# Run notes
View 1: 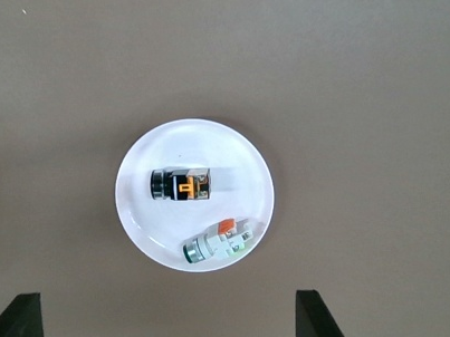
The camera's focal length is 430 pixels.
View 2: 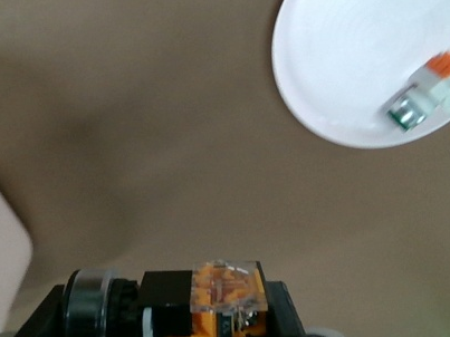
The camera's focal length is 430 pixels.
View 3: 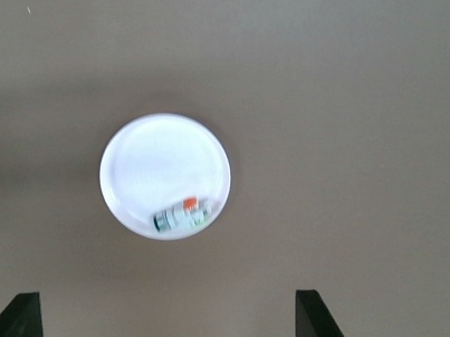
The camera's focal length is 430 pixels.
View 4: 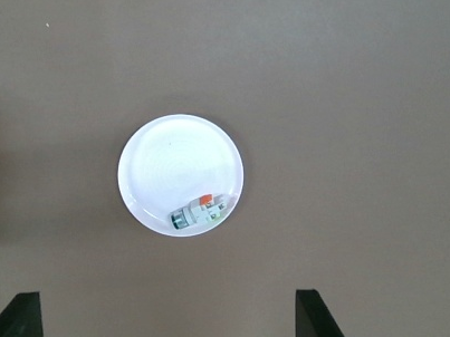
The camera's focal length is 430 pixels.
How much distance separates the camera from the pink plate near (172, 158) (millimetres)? 643 millimetres
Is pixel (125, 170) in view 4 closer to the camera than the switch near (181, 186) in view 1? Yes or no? no
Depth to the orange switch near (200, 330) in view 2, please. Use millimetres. 135 millimetres
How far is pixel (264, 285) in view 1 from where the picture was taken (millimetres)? 545 millimetres
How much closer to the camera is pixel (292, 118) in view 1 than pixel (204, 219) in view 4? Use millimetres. 144 millimetres
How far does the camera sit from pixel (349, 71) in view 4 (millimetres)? 632 millimetres
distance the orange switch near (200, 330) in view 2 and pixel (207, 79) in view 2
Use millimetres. 275 millimetres
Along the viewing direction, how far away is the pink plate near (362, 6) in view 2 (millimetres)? 348 millimetres
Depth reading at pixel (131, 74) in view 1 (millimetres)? 488 millimetres
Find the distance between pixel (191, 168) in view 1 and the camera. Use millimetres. 509 millimetres
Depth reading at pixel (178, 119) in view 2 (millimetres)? 397 millimetres
